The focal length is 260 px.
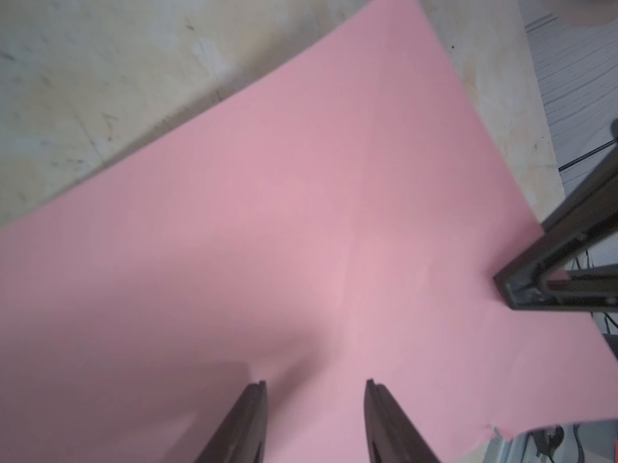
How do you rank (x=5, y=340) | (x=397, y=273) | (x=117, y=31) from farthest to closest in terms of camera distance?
(x=397, y=273) → (x=117, y=31) → (x=5, y=340)

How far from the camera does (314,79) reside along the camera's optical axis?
10.4 cm

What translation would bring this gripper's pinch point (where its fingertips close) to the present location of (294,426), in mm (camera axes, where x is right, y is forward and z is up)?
(-5, 8, -19)

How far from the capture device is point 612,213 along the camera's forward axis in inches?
3.28

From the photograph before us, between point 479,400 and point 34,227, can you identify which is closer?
point 34,227

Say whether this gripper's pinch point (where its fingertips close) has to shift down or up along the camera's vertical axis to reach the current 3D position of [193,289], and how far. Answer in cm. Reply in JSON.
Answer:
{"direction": "up", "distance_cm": 3.6}

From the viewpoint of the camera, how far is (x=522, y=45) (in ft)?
1.211

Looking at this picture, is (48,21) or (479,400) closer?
(48,21)

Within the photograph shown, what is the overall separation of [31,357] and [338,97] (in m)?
0.123

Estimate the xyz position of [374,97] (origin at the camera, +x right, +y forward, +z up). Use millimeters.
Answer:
(27, 108, 51)

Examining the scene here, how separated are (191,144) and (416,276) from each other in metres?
0.105

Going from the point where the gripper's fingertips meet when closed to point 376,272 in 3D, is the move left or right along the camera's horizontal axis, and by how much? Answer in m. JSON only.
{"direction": "right", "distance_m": 0.030}

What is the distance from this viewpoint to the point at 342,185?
108 millimetres

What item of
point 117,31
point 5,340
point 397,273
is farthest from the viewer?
point 397,273

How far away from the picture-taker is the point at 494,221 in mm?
116

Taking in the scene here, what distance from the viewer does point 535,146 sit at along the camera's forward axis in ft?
1.173

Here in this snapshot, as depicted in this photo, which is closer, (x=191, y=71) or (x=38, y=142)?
(x=38, y=142)

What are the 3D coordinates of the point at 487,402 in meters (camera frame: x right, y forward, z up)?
(0.097, 0.137, -0.087)

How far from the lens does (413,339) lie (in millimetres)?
123

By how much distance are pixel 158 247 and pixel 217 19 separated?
0.089 m

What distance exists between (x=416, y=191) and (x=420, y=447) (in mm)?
86

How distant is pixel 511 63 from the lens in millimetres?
333

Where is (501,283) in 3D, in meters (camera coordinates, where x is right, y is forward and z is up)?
(0.077, 0.104, -0.020)

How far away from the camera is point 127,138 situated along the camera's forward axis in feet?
0.280

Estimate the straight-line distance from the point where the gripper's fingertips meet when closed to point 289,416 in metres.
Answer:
0.018

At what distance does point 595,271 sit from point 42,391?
187 millimetres

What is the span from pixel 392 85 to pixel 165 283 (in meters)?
0.110
